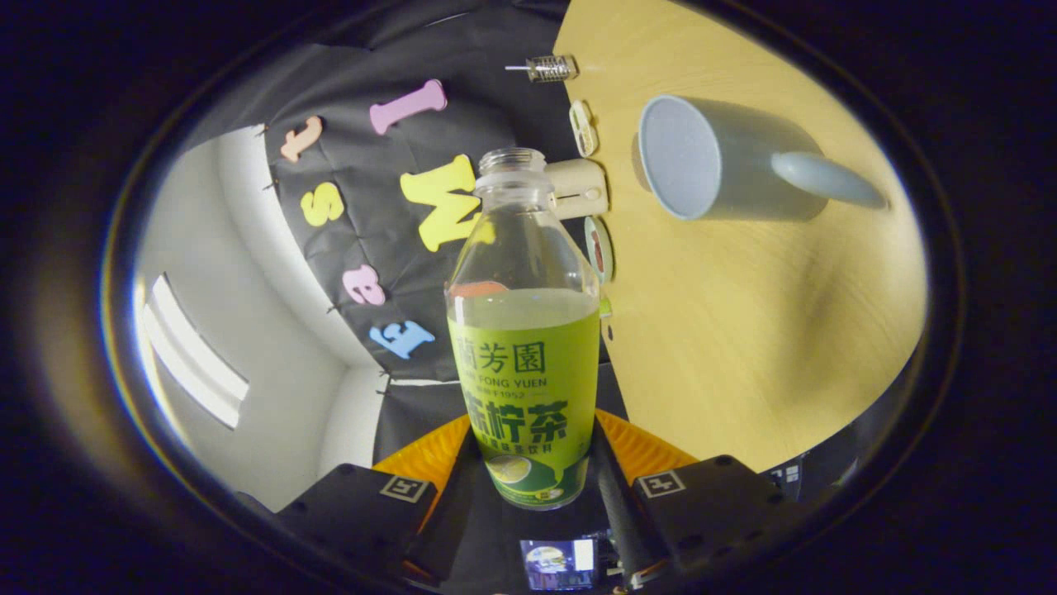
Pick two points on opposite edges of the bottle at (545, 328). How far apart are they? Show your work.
True size ≈ 5.3 cm
Edge pixels: (449, 328), (598, 328)
Size in the image = 598 − 449 = 149 px
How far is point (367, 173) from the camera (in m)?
0.711
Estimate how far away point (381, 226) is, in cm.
86.2
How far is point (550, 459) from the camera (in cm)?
9.3
